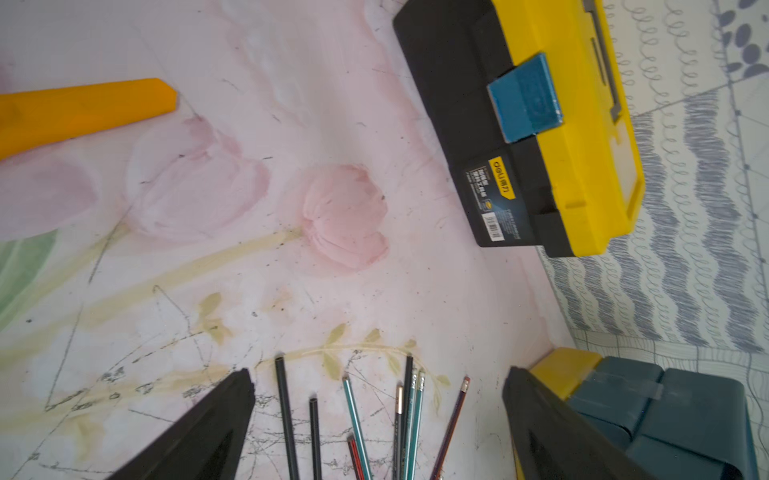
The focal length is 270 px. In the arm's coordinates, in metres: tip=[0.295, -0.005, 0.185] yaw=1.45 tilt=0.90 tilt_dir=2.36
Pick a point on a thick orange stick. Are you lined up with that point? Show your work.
Thick orange stick: at (84, 109)
Where the gripper would land if lowered vertically: (256, 332)
Offset right in the picture ≈ -0.116 m
Offset up in the picture ≈ 0.138 m
Picture right, in the arm's axes = (cos(yaw), sin(yaw)) = (cos(1.45), sin(1.45)) = (0.121, 0.993)
Picture up, in the arm's axes = (-sin(yaw), cos(yaw)) = (-0.993, 0.121)
Move = offset right × picture right + offset up × picture up = -0.116 × (0.121, 0.993) + 0.138 × (-0.993, 0.121) = (-0.151, -0.098) m
New position = tip + move = (0.295, -0.005) + (-0.151, -0.098) = (0.144, -0.103) m
Length of the move = √((-0.151)² + (-0.098)²) = 0.180 m
Lined up (within 0.02 m)? 0.180 ≥ 0.02, so no
